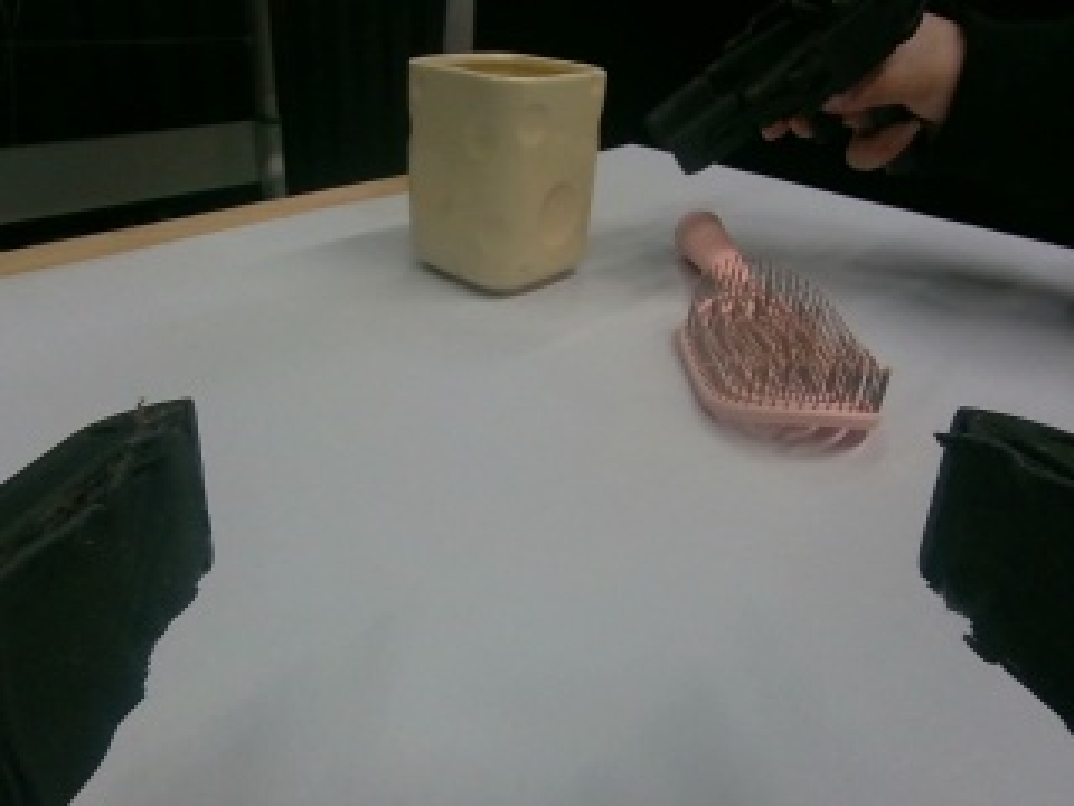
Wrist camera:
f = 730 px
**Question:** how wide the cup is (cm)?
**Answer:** 9.6 centimeters.

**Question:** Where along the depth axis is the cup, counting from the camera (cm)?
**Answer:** 33.9 centimeters.

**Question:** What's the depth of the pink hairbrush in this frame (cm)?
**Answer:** 31.5 centimeters.

